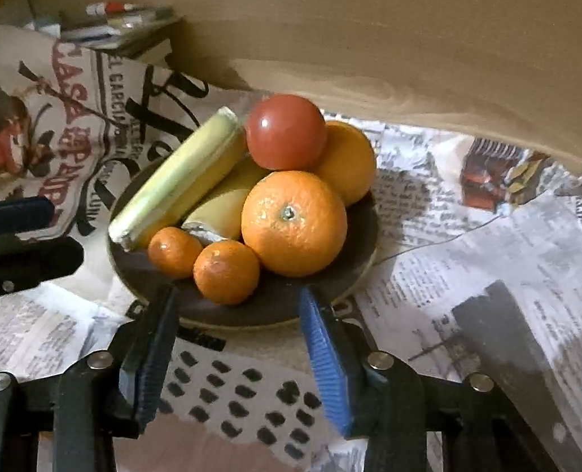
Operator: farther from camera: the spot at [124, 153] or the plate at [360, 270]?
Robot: the spot at [124, 153]
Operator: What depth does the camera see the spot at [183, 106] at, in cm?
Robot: 32.5 cm.
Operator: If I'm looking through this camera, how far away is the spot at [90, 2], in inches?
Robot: Depth: 12.5 in.
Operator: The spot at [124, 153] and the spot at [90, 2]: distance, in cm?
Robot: Estimated: 22.8 cm.
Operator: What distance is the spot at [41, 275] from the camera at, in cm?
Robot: Roughly 11.7 cm from the viewpoint.
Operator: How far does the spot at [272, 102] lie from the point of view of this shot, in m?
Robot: It's roughly 0.197 m from the lens.
